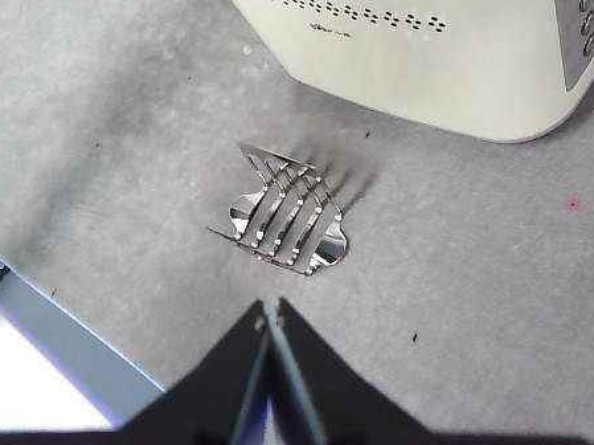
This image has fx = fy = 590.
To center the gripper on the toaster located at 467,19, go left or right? right
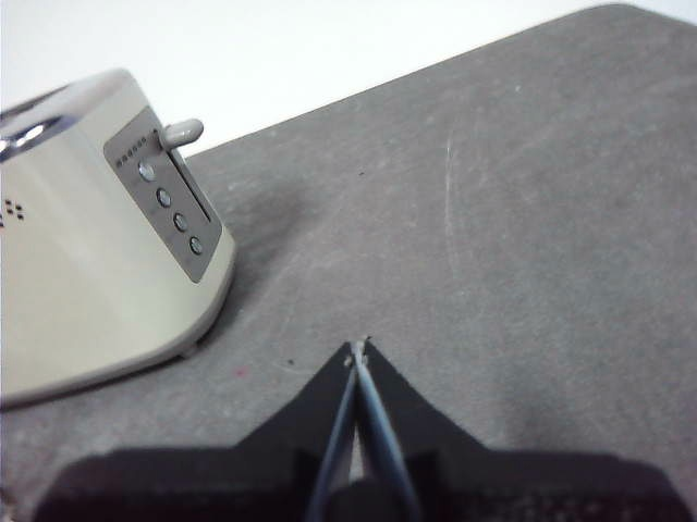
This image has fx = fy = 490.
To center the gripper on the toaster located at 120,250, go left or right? left
